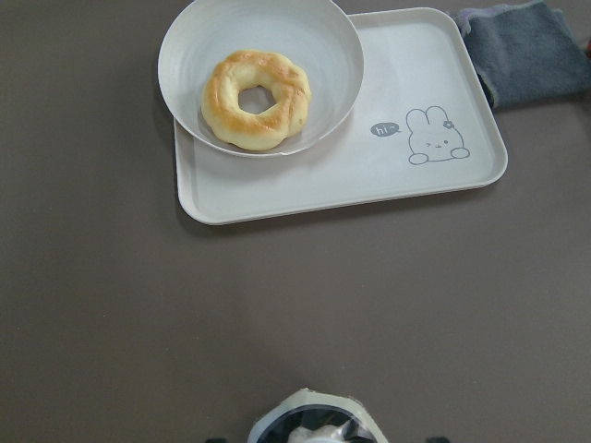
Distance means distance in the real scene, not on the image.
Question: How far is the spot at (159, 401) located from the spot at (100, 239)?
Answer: 5.9 inches

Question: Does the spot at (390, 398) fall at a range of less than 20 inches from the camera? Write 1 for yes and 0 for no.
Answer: 1

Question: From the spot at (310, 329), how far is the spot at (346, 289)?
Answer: 1.8 inches

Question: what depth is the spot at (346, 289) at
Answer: 14.3 inches

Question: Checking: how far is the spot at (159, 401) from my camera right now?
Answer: 13.0 inches

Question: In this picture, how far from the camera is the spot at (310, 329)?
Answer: 13.8 inches

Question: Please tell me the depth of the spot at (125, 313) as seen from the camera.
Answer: 14.0 inches

